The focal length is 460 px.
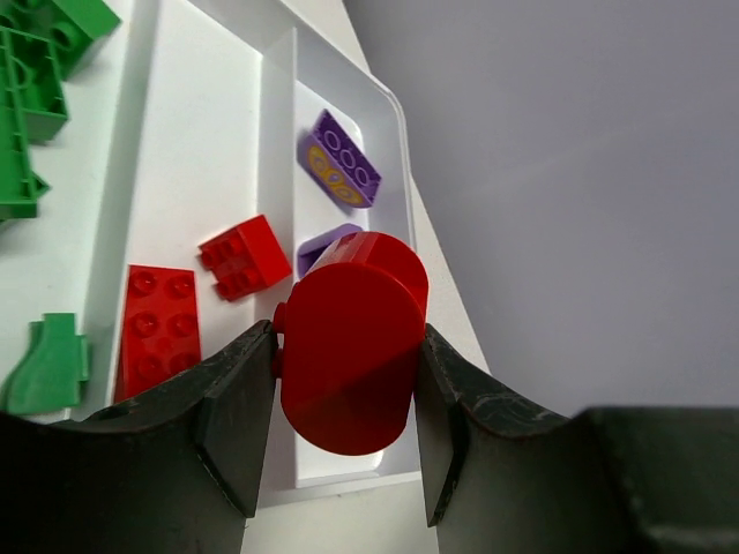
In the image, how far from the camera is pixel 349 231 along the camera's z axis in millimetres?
264

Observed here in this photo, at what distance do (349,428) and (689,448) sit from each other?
11.0cm

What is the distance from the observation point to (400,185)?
0.33 meters

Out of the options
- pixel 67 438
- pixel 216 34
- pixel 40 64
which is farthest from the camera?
pixel 216 34

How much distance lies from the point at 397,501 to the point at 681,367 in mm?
303

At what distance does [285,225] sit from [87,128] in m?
0.10

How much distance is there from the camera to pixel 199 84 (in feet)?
0.81

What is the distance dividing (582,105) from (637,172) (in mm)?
75

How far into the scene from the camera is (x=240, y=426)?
0.328ft

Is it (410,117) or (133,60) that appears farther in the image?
(410,117)

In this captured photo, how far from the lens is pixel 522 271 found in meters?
0.46

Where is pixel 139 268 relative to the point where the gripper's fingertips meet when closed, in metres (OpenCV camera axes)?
(-0.080, -0.022, 0.024)

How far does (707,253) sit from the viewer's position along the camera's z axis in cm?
37.7

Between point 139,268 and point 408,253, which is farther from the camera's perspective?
point 139,268

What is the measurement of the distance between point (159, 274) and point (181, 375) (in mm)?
96

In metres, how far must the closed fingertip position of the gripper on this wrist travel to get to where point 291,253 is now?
0.09

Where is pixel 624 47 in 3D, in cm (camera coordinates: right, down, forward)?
(21.5, -19.1, 36.6)

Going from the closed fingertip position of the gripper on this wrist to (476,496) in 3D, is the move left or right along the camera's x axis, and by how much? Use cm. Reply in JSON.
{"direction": "right", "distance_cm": 2.2}

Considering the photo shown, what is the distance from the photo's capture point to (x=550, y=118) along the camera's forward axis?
16.05 inches

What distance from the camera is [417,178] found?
485mm

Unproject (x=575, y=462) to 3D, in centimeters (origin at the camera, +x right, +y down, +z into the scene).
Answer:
(2.0, 1.6, 4.1)

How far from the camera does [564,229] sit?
427mm

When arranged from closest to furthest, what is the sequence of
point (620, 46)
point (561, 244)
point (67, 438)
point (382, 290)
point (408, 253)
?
point (67, 438)
point (382, 290)
point (408, 253)
point (620, 46)
point (561, 244)

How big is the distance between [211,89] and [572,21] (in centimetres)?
31.1

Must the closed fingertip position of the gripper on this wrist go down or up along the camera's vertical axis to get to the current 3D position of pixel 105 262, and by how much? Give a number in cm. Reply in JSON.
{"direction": "up", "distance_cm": 2.4}

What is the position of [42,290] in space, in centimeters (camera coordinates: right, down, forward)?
(-11.6, 0.3, 16.3)

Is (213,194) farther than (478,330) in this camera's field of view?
No
